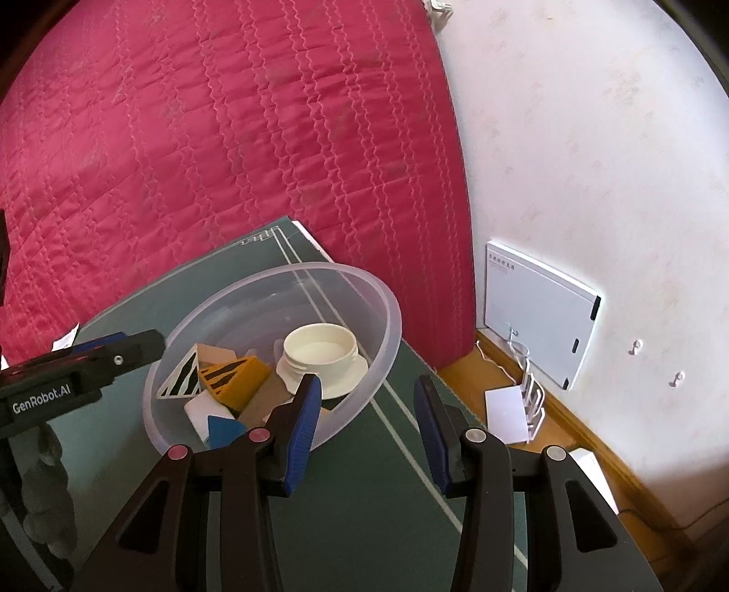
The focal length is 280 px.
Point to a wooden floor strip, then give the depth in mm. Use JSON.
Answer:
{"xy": [570, 424], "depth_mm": 651}

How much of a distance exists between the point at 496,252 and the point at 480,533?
830mm

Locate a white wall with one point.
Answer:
(592, 137)

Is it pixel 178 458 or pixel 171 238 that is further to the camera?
pixel 171 238

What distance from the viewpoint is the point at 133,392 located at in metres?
0.23

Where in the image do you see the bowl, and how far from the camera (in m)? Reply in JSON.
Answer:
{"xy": [392, 310], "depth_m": 0.200}

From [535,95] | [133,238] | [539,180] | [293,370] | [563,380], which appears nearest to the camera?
[293,370]

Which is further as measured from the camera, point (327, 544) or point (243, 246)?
point (243, 246)

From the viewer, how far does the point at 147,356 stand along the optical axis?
5.01 inches

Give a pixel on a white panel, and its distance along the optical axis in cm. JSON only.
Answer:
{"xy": [538, 310], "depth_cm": 67.4}

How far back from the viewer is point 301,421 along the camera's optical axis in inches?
3.41

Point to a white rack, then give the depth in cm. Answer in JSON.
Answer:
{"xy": [529, 401], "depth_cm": 75.9}

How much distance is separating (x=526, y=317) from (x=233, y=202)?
82.7 centimetres

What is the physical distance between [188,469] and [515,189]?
2.546ft

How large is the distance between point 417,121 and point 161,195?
63.5 cm

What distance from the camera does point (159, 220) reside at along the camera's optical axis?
480 mm

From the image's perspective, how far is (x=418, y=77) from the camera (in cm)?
53.2

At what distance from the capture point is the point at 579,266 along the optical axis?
510mm

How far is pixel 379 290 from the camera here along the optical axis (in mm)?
226

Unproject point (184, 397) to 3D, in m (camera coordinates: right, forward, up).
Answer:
(-0.147, 0.186, -0.072)

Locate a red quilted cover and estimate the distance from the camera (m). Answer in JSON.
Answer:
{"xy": [228, 137], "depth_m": 0.463}

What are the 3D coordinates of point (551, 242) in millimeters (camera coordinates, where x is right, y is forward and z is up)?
(456, 568, 162)

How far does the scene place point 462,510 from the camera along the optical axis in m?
0.11
